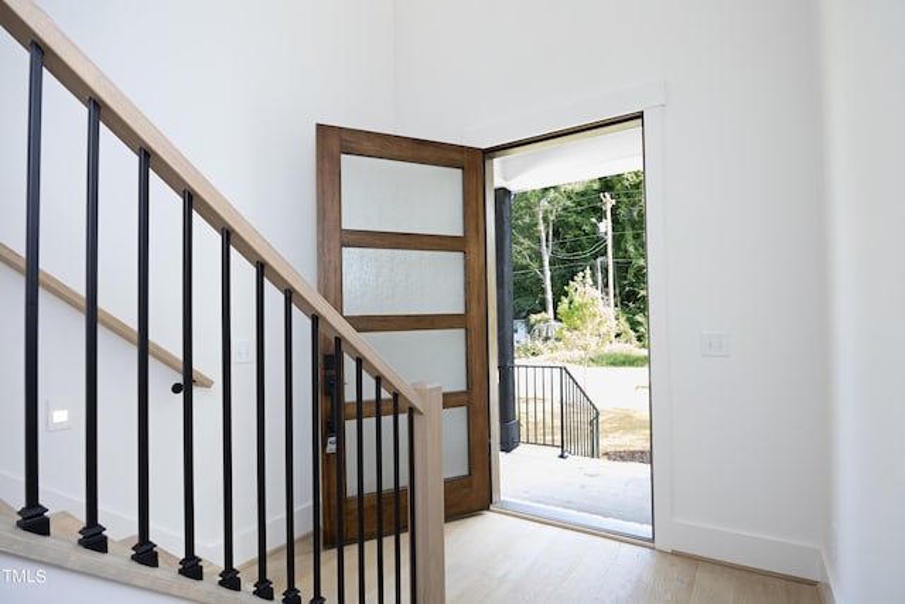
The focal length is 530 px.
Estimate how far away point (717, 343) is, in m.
2.46
